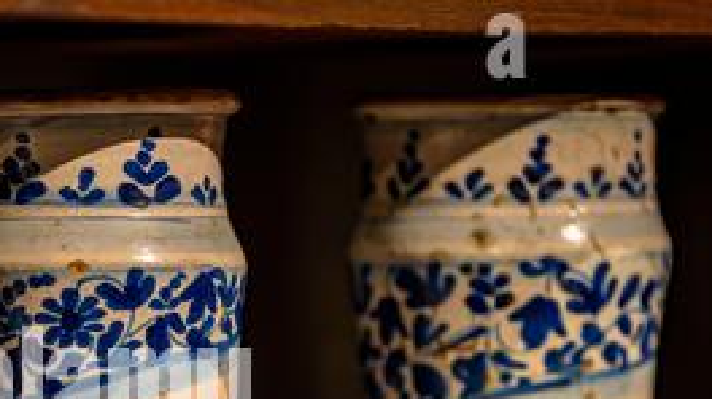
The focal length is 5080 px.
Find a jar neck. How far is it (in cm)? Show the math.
Location: (511, 160)
Edge pixels: (365, 163), (654, 157)
Span in pixels = √((654 − 365)² + (163 − 157)²) = 289 px
Actual span ≈ 12.4 cm
Depth = focal length × actual span ÷ span in pixels = 5080 × 12.4 ÷ 289 = 218.0 cm
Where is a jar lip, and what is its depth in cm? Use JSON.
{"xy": [87, 103], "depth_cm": 207.5}
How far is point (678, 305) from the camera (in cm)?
250.0
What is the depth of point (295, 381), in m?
2.402
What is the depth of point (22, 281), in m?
2.084
